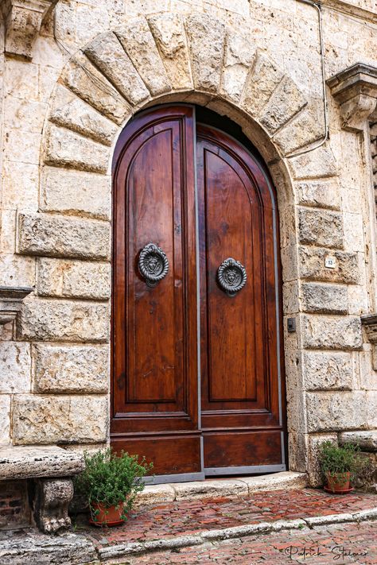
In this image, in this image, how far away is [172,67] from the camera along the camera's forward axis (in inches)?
228

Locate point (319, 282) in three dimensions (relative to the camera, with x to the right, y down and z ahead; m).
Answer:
(1.25, 0.00, 6.21)

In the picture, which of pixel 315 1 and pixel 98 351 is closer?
pixel 98 351

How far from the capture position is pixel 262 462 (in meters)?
5.97

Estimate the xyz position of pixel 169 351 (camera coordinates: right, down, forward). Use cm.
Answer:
(-17, 60, 565)

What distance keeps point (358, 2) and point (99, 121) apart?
344cm

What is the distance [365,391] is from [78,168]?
3.42m

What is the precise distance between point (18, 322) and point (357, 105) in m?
4.02

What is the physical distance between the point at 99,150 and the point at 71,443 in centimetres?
234

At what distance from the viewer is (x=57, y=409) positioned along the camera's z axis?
4.80 meters

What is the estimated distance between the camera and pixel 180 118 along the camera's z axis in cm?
605

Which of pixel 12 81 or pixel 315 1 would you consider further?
pixel 315 1

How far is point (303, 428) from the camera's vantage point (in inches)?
232

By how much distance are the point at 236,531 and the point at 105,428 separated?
50.0 inches

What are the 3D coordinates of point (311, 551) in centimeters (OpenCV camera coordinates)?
(78, 170, 411)

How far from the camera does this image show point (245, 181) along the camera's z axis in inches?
250

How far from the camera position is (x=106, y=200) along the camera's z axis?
17.3 feet

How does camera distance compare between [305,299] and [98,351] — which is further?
[305,299]

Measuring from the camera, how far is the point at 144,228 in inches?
225

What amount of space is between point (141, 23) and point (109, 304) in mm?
2510

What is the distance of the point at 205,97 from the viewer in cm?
603
